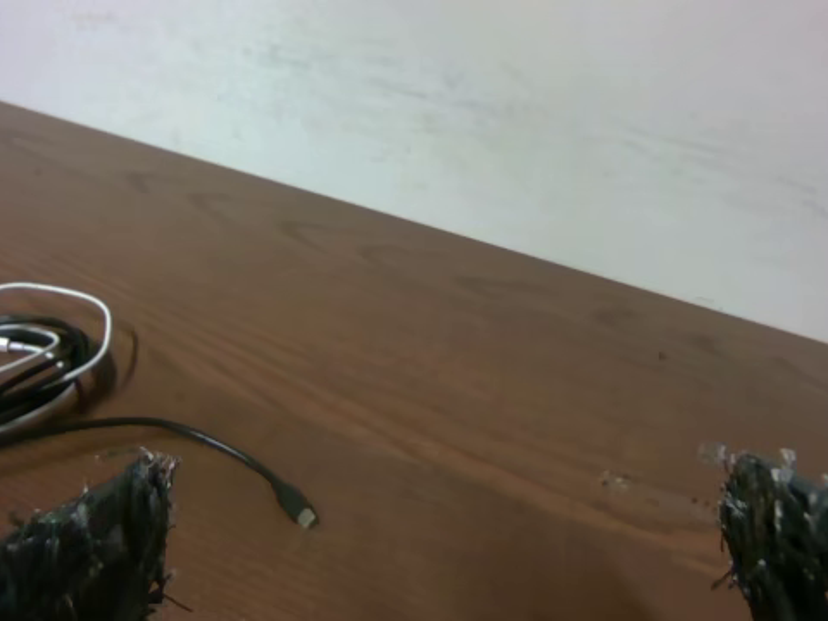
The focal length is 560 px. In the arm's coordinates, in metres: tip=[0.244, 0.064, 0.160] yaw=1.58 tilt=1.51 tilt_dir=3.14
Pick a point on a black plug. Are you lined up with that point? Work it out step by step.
Black plug: at (297, 511)
Going straight down, the gripper lands: below the image
Offset right in the image ~ -0.047 m
Offset up in the image ~ 0.135 m
Image right, in the arm's axes = (cos(yaw), sin(yaw)) = (cos(1.58), sin(1.58)) = (-0.009, 1.000)
Image up, in the arm's axes = (-sin(yaw), cos(yaw)) = (-1.000, -0.009)
Move = offset right * image right + offset up * image up = -0.047 * (-0.009, 1.000) + 0.135 * (-1.000, -0.009) = (-0.135, -0.048) m
Target = tip + move = (0.244, 0.064) + (-0.135, -0.048) = (0.109, 0.016) m
Distance to move = sqrt((-0.135)**2 + (-0.048)**2) = 0.143 m
Lined up (within 0.02 m)? 0.143 >= 0.02, so no
